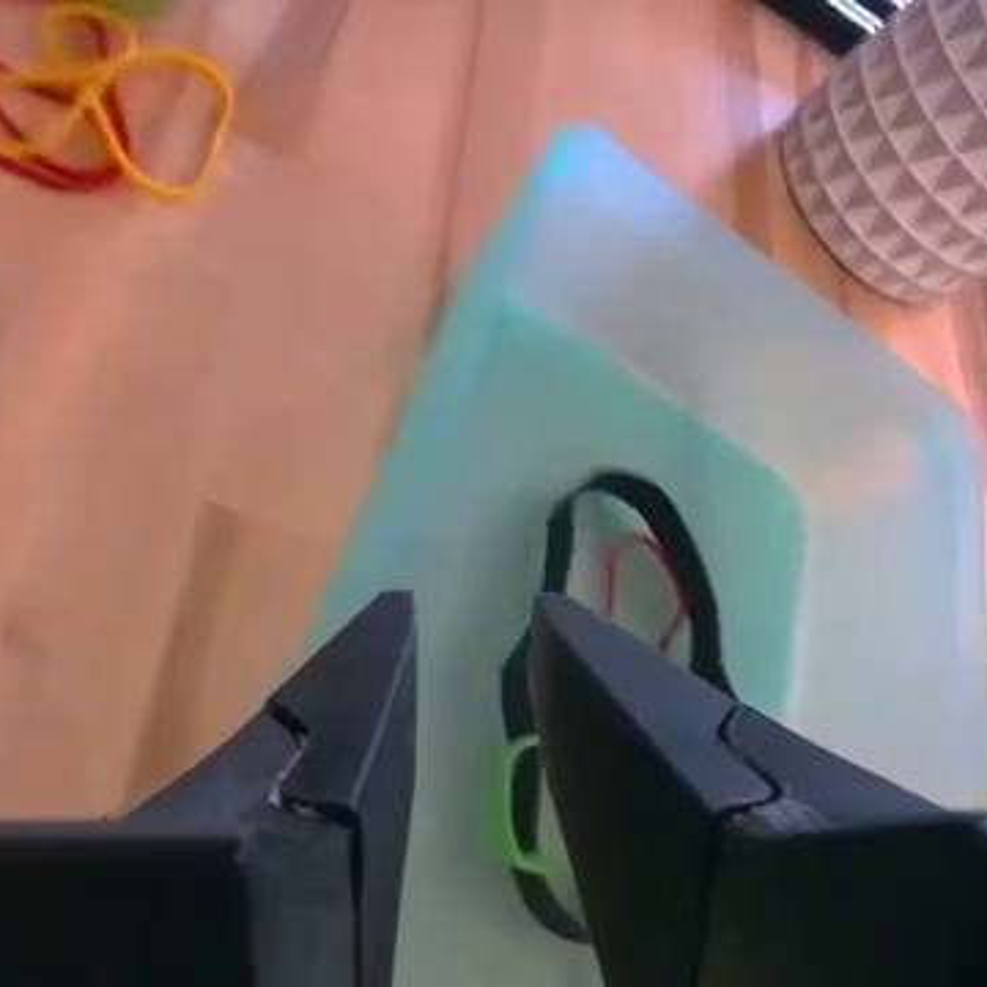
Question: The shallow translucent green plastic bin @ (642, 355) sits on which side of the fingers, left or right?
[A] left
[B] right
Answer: [B] right

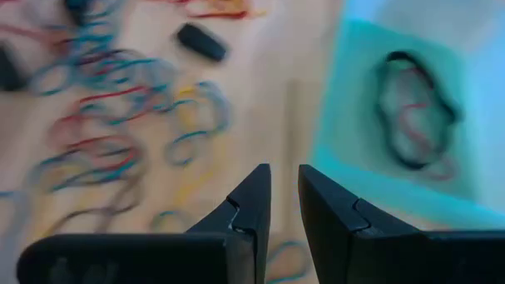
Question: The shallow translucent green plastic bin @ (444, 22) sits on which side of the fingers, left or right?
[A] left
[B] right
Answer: [B] right

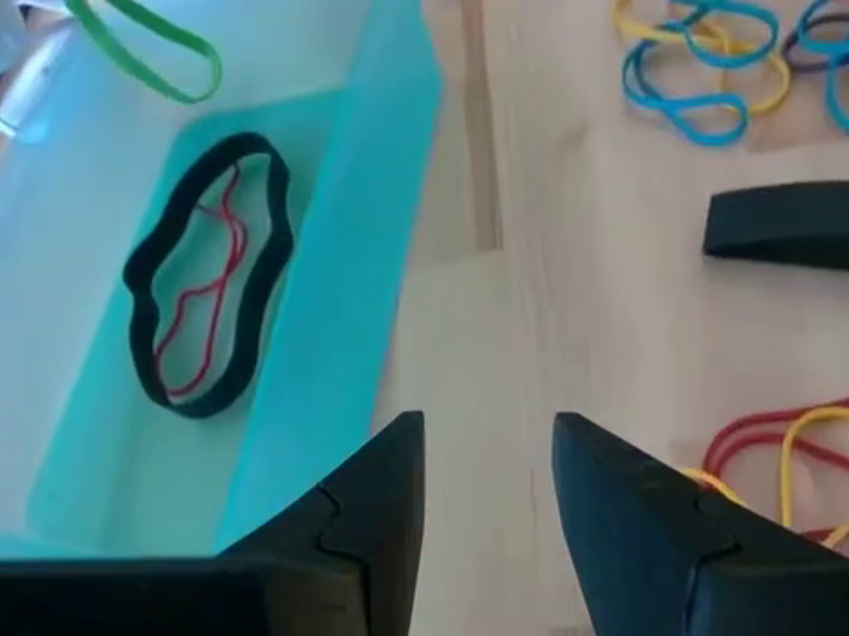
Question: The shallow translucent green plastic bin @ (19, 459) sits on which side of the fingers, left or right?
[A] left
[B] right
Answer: [A] left

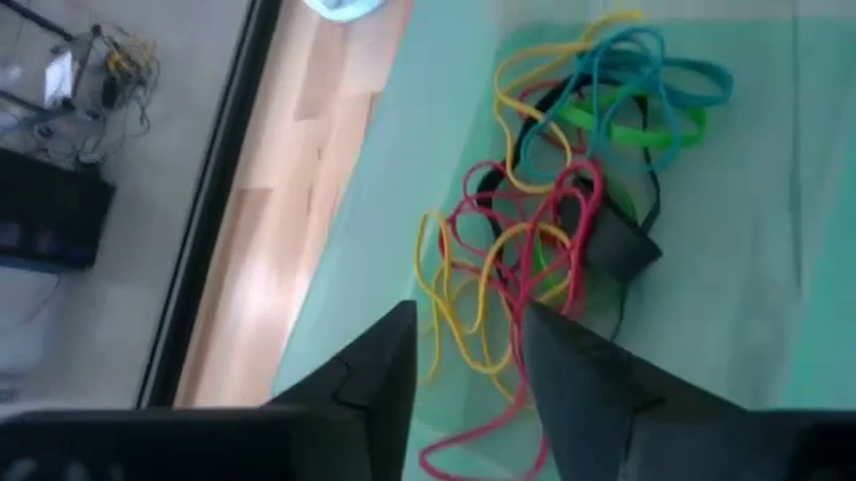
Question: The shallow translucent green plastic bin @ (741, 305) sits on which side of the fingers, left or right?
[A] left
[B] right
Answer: [B] right

